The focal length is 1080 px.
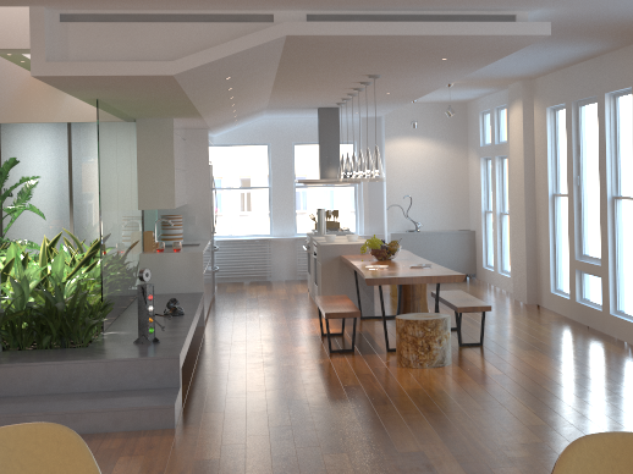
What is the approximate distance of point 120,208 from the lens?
10.4 meters

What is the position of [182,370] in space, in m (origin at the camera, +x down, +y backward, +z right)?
(1.11, -9.28, -1.10)

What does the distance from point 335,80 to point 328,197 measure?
271 inches

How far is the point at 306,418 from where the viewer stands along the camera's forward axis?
725 centimetres

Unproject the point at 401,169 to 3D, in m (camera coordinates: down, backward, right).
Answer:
(-1.05, -16.67, 1.31)

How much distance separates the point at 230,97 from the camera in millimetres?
10484

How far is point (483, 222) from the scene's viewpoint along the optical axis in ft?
52.1

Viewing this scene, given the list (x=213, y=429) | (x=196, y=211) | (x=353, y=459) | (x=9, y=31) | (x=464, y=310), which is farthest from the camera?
(x=196, y=211)

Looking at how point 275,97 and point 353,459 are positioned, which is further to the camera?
point 275,97

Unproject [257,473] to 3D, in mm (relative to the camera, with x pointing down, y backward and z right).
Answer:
(1264, -5957, -310)

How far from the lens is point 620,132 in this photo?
33.1 feet

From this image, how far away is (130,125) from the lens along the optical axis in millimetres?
11386

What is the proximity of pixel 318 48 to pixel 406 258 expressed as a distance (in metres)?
4.12

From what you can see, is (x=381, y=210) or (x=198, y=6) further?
(x=381, y=210)

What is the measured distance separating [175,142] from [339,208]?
5542 millimetres

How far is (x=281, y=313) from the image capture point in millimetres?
12947

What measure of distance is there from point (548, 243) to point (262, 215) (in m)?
6.02

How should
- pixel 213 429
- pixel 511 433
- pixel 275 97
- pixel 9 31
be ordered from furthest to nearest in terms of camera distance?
pixel 275 97 > pixel 9 31 > pixel 213 429 > pixel 511 433

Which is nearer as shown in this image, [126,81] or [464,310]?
[126,81]

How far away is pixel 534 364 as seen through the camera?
886 centimetres

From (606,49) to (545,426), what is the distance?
436cm

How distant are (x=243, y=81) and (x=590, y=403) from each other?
4059mm

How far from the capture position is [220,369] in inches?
365
